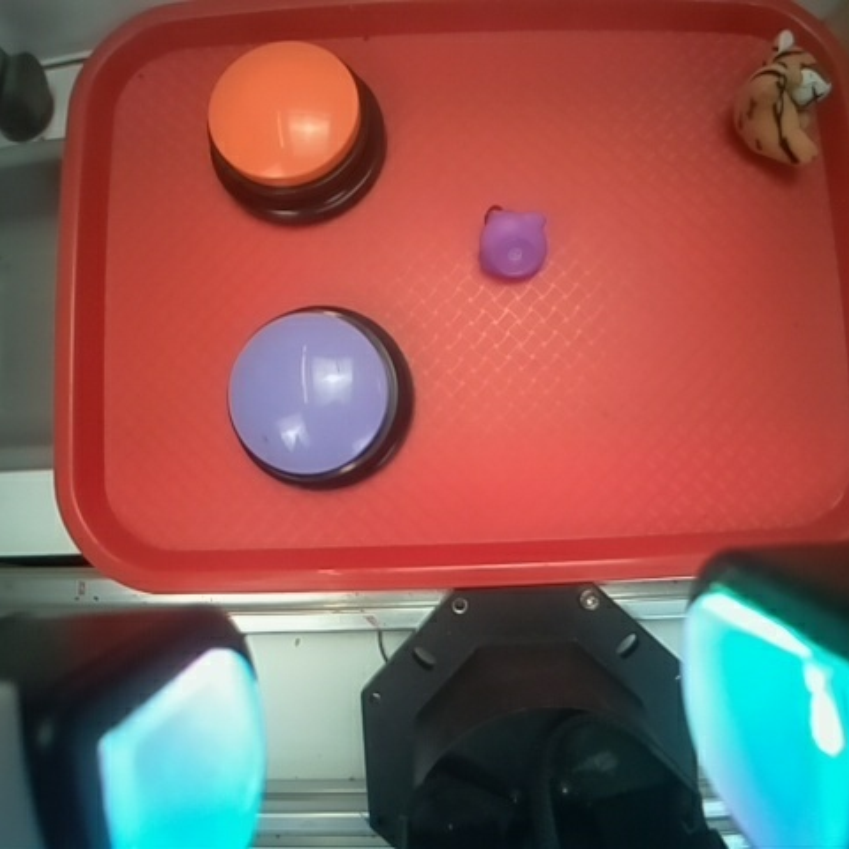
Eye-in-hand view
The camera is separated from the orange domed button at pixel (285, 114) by 10.1 inches.
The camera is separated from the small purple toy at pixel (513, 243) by 10.4 inches.
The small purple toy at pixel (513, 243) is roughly 1.2 inches across.
